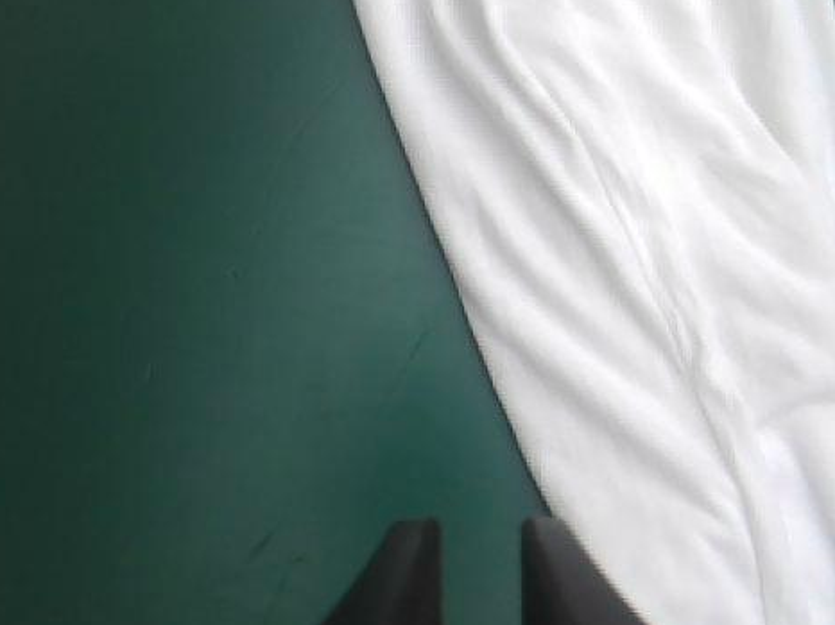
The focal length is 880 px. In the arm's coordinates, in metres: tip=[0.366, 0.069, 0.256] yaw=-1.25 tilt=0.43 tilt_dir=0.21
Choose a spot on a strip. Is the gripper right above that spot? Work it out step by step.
Strip: pixel (680, 319)
Spot straight below the gripper: (435, 480)
Offset right in the picture ≈ 0.082 m
Offset up in the picture ≈ 0.056 m
Picture right, in the arm's axes = (cos(yaw), sin(yaw)) = (cos(-1.25), sin(-1.25)) = (0.315, -0.949)
Picture up, in the arm's axes = (-sin(yaw), cos(yaw)) = (0.949, 0.315)
Move = offset right · picture right + offset up · picture up = 0.082 · (0.315, -0.949) + 0.056 · (0.949, 0.315) = (0.079, -0.060) m
Goal = tip + move = (0.366, 0.069) + (0.079, -0.060) = (0.445, 0.009) m
Distance to move = √(0.079² + (-0.060)²) = 0.099 m
Lined up (within 0.02 m)? 0.099 ≥ 0.02, so no
